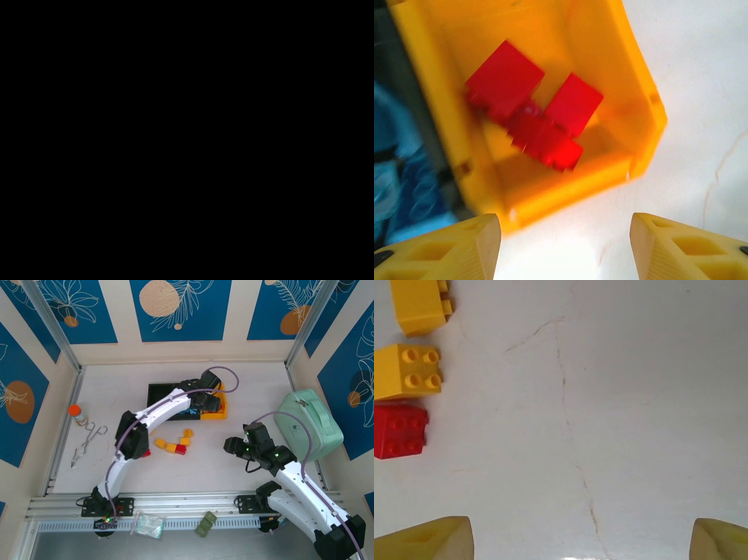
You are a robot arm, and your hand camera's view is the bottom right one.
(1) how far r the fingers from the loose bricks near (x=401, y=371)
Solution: 19.3 cm.
